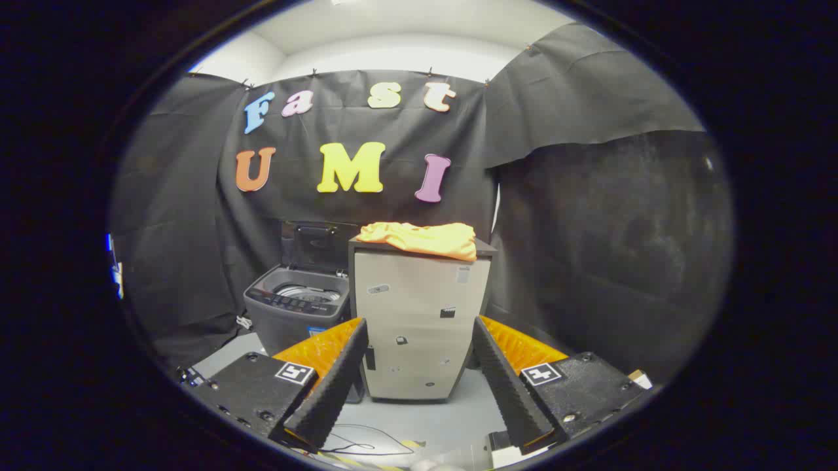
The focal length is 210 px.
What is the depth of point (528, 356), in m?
0.089
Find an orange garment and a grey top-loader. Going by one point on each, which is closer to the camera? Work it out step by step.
Orange garment: pixel (422, 238), depth ≈ 56.4 cm
Grey top-loader: pixel (294, 314), depth ≈ 51.1 cm
Compare the depths: 51.1 < 56.4
Answer: grey top-loader
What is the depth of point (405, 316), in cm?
57.0
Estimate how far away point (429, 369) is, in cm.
65.2
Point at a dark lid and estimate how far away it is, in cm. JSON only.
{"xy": [316, 245], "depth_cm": 77.9}
